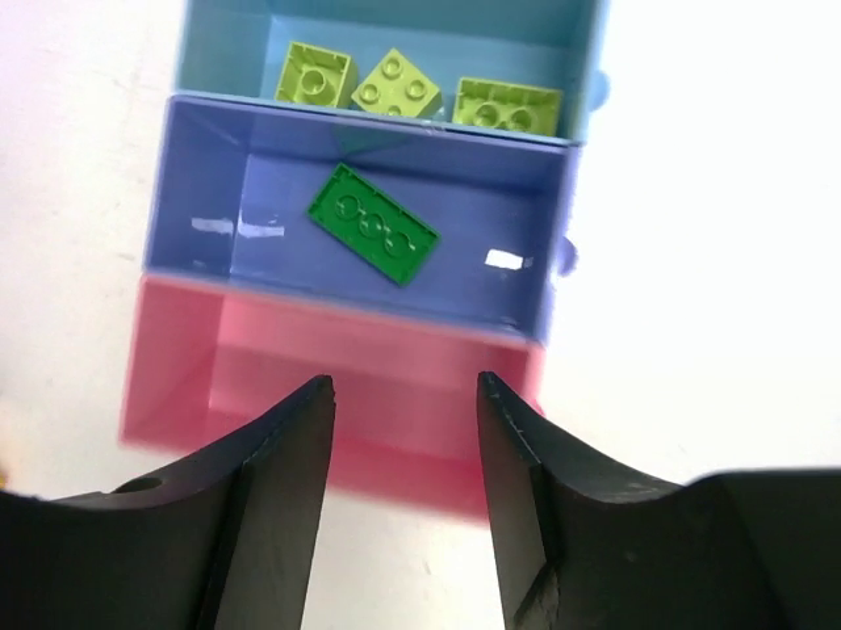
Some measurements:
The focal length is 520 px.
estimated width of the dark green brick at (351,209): 3.3 centimeters.
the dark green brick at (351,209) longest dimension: 6.3 centimeters.
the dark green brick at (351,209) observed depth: 26.5 centimeters.
